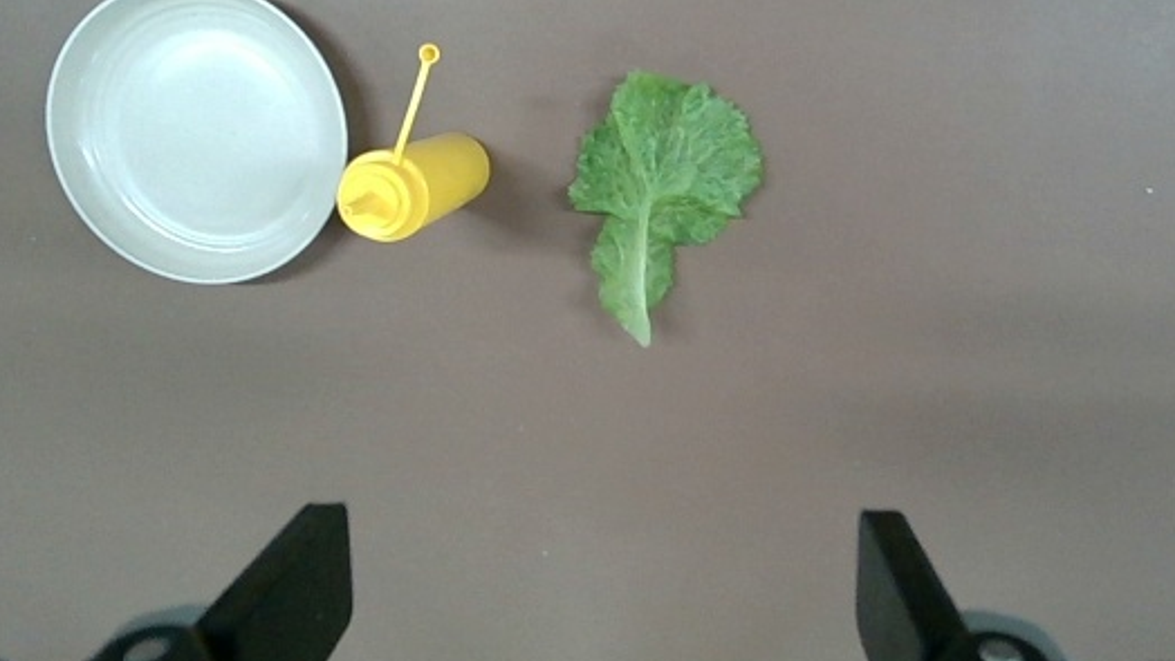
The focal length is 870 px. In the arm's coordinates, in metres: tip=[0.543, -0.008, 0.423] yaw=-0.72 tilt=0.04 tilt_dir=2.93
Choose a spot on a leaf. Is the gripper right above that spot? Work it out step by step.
Leaf: pixel (671, 164)
Where the gripper would land: (669, 221)
Gap right in the image ≈ 0.003 m
Gap up in the image ≈ 0.037 m
Image right, in the arm's axes = (cos(yaw), sin(yaw)) = (cos(-0.72), sin(-0.72)) = (0.752, -0.659)
Image up, in the arm's axes = (-sin(yaw), cos(yaw)) = (0.659, 0.752)
Move = gap right × image right + gap up × image up = 0.003 × (0.752, -0.659) + 0.037 × (0.659, 0.752) = (0.027, 0.026) m
Goal = tip + move = (0.543, -0.008) + (0.027, 0.026) = (0.570, 0.018) m
Length of the move = √(0.027² + 0.026²) = 0.037 m
Lined up (within 0.02 m)? 0.037 ≥ 0.02, so no
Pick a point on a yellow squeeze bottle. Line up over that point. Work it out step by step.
Yellow squeeze bottle: pixel (402, 189)
Where the gripper would land: (669, 221)
Gap right in the image ≈ -0.129 m
Gap up in the image ≈ 0.037 m
Image right, in the arm's axes = (cos(yaw), sin(yaw)) = (cos(-0.72), sin(-0.72)) = (0.752, -0.659)
Image up, in the arm's axes = (-sin(yaw), cos(yaw)) = (0.659, 0.752)
Move = gap right × image right + gap up × image up = -0.129 × (0.752, -0.659) + 0.037 × (0.659, 0.752) = (-0.073, 0.113) m
Goal = tip + move = (0.543, -0.008) + (-0.073, 0.113) = (0.470, 0.105) m
Length of the move = √((-0.073)² + 0.113²) = 0.135 m
Lined up to begin with (within 0.02 m)? 0.135 ≥ 0.02, so no
